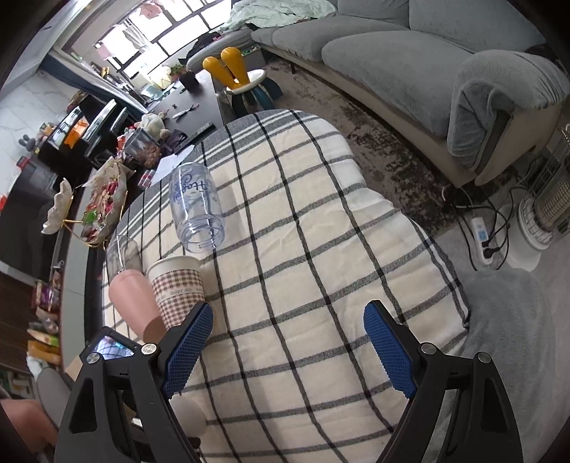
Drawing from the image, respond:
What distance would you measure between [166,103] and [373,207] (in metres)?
1.426

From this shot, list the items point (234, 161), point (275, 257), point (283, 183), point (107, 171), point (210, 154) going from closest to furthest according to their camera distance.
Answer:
point (275, 257), point (283, 183), point (234, 161), point (210, 154), point (107, 171)

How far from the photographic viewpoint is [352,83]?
69.0cm

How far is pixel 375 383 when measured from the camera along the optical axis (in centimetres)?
16.6

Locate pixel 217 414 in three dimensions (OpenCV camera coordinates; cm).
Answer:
(-8.7, 20.8, 20.0)

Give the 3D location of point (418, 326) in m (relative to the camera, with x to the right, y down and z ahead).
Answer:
(0.123, 0.077, 0.170)

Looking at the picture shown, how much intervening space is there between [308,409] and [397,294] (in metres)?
0.146

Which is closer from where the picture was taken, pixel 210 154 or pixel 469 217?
pixel 210 154

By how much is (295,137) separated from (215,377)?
13.76 inches

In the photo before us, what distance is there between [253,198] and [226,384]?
0.241 meters

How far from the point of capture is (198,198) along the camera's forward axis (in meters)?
0.253

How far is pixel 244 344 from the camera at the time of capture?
0.225 m

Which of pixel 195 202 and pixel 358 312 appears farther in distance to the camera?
pixel 195 202

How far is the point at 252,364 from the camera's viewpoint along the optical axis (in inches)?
8.39

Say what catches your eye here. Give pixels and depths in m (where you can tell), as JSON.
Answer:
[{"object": "glass", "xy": [122, 251]}, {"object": "clear bottle", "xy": [195, 210]}, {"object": "pink cup", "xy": [133, 303], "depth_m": 0.232}, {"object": "sofa", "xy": [409, 53]}, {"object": "patterned paper cup", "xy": [177, 289], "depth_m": 0.218}]

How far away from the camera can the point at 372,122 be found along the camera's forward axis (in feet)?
2.897

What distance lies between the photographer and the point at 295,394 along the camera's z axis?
0.612 ft

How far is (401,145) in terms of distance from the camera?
786 millimetres
